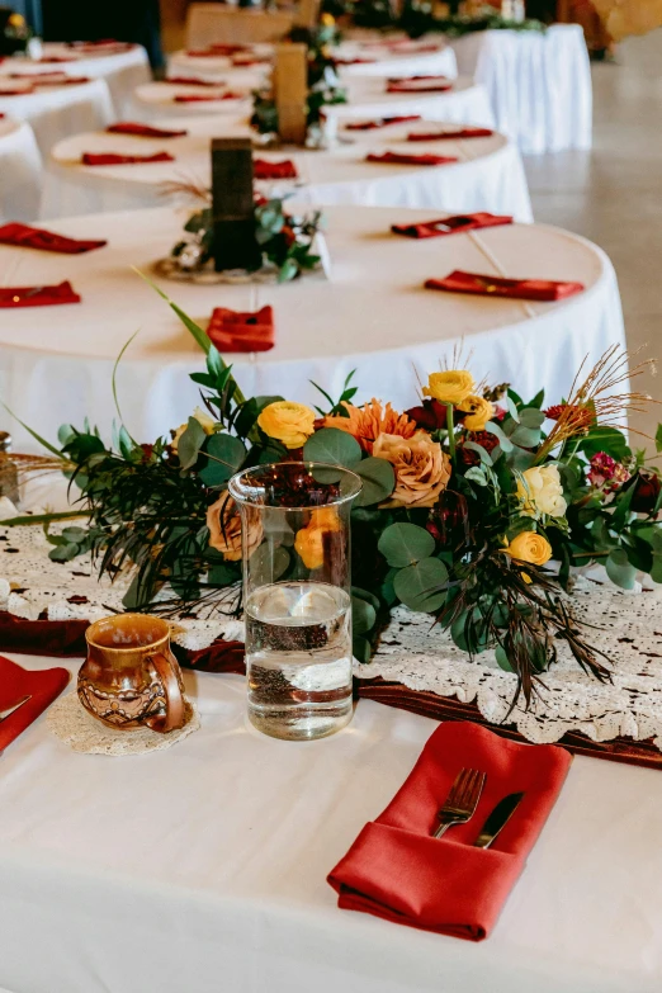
I'd like the real length of the glass cylinder vase, please. Roughly is fine.
=> It's 0.2 m long.
width check, the glazed pottery mug at pixel (132, 675) vs 0.05 m: is it wider
=> yes
The red cloth napkin at pixel (453, 859): how wide? Roughly is fine.
=> About 0.1 m, judging by the image.
Tell me if the silverware set at pixel (468, 805) would slide into a 0.023 m opening without touching the sides.
=> no
